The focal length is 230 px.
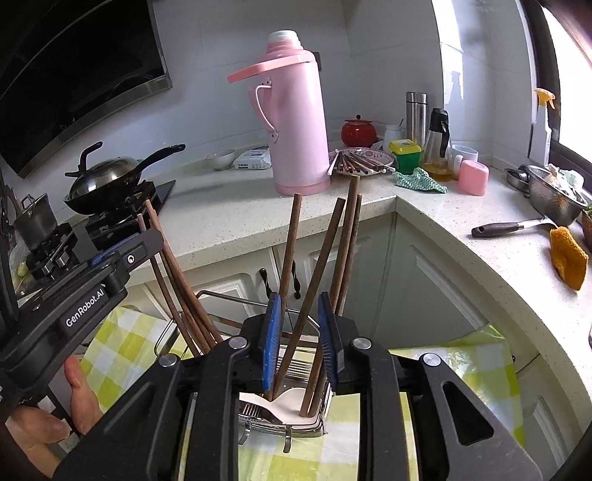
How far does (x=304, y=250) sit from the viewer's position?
494 millimetres

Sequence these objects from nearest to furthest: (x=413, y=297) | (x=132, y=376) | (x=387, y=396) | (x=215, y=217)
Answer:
(x=387, y=396) → (x=132, y=376) → (x=215, y=217) → (x=413, y=297)

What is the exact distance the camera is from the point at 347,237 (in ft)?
0.43

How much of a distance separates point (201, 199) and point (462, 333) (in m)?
0.71

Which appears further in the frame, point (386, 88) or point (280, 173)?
point (386, 88)

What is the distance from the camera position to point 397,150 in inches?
20.12

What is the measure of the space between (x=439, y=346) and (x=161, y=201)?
0.78 meters

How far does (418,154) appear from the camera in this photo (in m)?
0.50

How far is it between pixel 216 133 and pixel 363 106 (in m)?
0.61

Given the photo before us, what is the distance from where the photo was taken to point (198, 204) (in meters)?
0.55

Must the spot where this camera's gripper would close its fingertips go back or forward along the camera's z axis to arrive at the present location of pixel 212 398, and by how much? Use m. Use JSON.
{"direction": "back", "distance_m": 0.078}

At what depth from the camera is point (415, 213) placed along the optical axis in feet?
1.33

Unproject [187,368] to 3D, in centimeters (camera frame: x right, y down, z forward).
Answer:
(-4.1, 4.6, 6.8)

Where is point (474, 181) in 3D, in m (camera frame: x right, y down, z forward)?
(0.428, -0.151, 0.413)

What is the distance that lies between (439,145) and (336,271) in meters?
0.52

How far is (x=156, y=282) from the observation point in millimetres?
416

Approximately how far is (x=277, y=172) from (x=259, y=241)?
0.17 metres

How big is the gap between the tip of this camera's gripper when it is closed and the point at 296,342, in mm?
55

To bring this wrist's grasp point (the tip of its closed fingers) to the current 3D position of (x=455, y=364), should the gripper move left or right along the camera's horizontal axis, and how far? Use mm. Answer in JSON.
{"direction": "right", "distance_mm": 230}

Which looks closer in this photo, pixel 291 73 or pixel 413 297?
pixel 291 73

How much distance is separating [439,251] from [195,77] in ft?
3.17

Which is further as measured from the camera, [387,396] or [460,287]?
[460,287]

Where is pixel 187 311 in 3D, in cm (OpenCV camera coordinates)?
(-10.3, 6.3, 18.9)

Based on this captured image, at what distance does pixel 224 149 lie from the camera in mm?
844

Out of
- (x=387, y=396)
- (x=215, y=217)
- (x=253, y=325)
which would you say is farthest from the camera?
(x=215, y=217)

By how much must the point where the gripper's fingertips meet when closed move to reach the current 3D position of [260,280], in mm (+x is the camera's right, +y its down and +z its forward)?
(-84, 45, 376)

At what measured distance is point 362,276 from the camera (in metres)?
0.60
